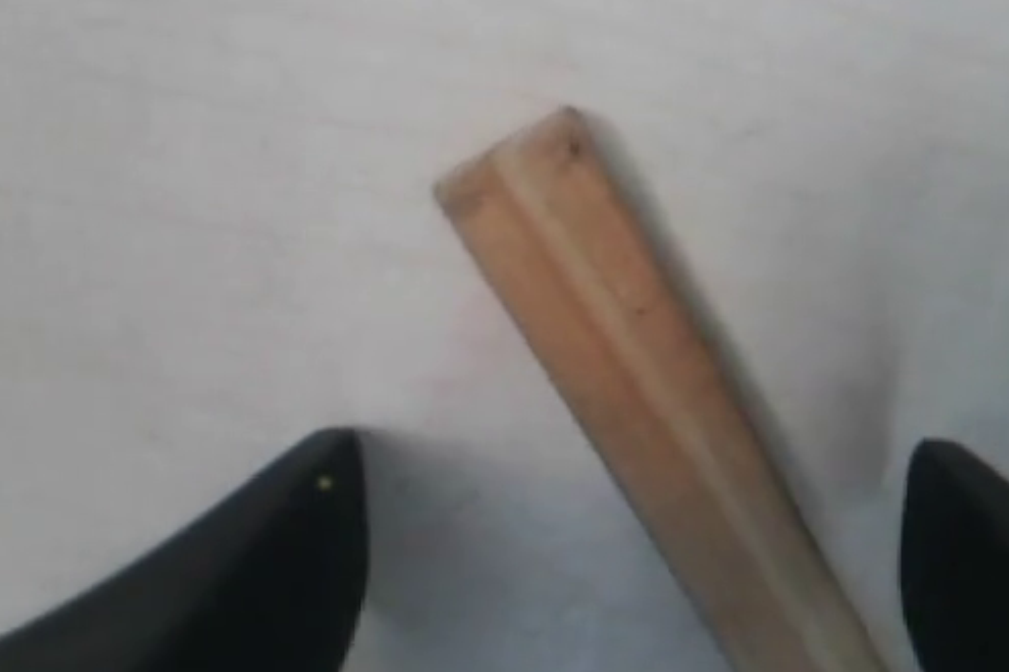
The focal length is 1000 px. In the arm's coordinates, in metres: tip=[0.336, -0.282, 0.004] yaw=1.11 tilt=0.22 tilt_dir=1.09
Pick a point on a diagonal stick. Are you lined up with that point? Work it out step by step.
Diagonal stick: at (663, 430)
Going straight down, the gripper lands at: (631, 480)
Error right in the picture: about 0.004 m
Error up in the picture: about 0.006 m
Picture right, in the arm's axes = (cos(yaw), sin(yaw)) = (cos(1.11), sin(1.11)) = (0.445, 0.896)
Picture up, in the arm's axes = (-sin(yaw), cos(yaw)) = (-0.896, 0.445)
Move = error right * picture right + error up * picture up = 0.004 * (0.445, 0.896) + 0.006 * (-0.896, 0.445) = (-0.004, 0.006) m
Target = tip + move = (0.336, -0.282) + (-0.004, 0.006) = (0.332, -0.276) m
Distance to move = sqrt((-0.004)^2 + 0.006^2) = 0.007 m
Lined up (within 0.02 m)? 0.007 < 0.02, so yes
